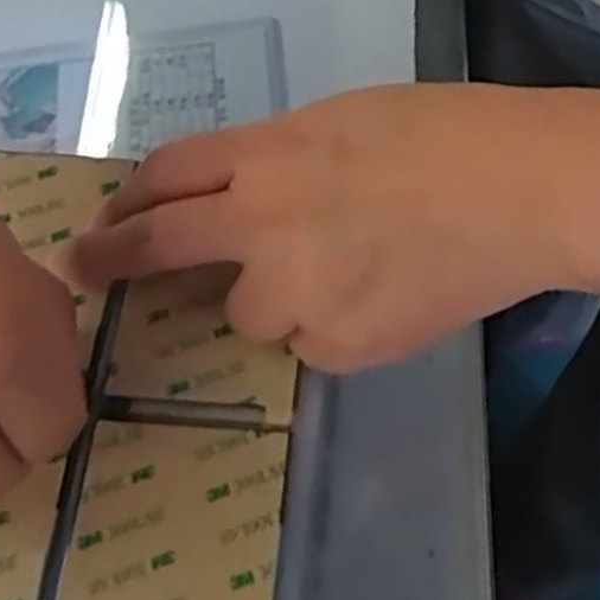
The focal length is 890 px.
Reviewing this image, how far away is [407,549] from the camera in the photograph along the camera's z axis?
363 millimetres

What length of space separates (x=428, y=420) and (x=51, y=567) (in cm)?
15.9

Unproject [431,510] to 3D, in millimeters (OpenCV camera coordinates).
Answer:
(53, 82, 365)

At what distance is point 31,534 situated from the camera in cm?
28.9

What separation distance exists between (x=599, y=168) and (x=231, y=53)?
0.853 ft

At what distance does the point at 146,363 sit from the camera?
0.983ft

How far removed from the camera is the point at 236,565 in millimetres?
279

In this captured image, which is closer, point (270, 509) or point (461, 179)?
point (461, 179)

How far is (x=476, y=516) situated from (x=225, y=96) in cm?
22.6

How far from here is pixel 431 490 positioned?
368 millimetres

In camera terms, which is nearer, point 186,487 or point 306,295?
point 306,295

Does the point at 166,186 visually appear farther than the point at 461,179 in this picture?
Yes

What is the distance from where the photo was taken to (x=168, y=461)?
290mm

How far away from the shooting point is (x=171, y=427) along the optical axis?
0.293m

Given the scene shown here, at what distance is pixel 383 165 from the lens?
24.8cm

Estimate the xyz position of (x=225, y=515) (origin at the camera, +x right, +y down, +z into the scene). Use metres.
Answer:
(-0.021, 0.063, 0.283)

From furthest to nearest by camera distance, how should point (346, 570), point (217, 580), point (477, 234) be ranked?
point (346, 570) > point (217, 580) > point (477, 234)

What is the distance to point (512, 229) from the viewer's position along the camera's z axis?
23.4 cm

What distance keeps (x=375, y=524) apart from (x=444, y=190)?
6.93 inches

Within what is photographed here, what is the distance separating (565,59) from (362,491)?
1.005 ft

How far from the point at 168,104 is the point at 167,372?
0.603 ft

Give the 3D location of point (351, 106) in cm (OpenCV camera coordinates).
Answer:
(1.5, -5.7, 25.7)

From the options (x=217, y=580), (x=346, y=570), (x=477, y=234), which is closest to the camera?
(x=477, y=234)
